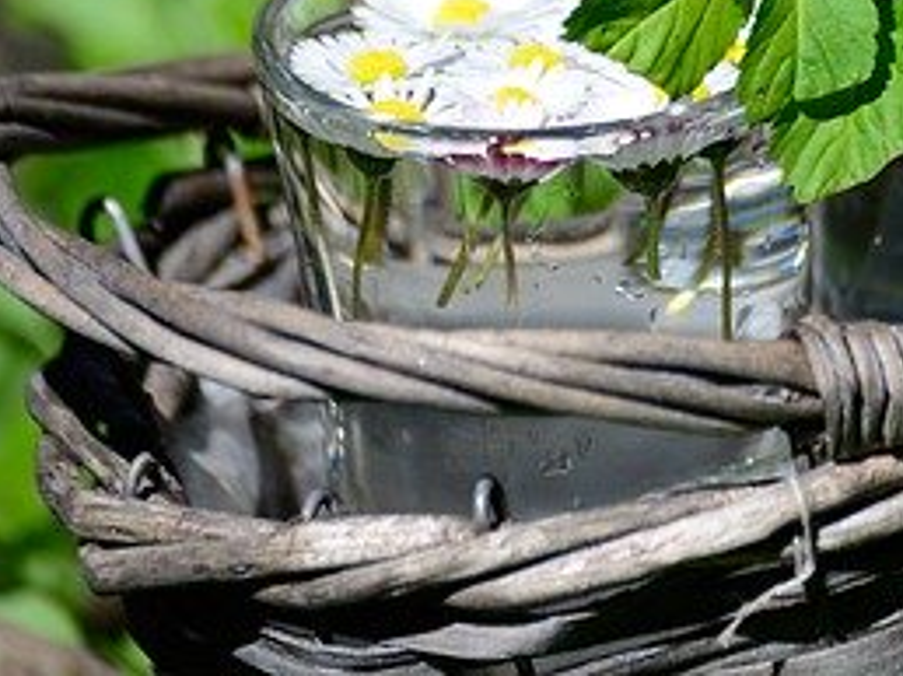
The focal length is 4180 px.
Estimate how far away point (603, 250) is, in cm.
60.9
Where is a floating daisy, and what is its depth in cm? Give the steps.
Pixel: (544, 85)
Opposite edges: (446, 82), (663, 92)
Size in the image = sqrt((663 - 446)^2 + (92 - 82)^2) = 217 px
Real size: about 3.2 cm
Depth = focal length * real size / size in the image = 4180 * 3.2 / 217 = 61.6 cm
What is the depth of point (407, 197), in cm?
60.6
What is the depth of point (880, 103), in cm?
58.7
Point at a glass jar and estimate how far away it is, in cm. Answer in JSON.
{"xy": [512, 194], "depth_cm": 59.6}
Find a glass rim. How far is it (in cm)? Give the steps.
Pixel: (460, 134)
Opposite edges: (253, 33), (733, 92)
Size in the image = sqrt((733 - 253)^2 + (92 - 33)^2) = 484 px
Real size: about 6.9 cm
Depth = focal length * real size / size in the image = 4180 * 6.9 / 484 = 59.6 cm
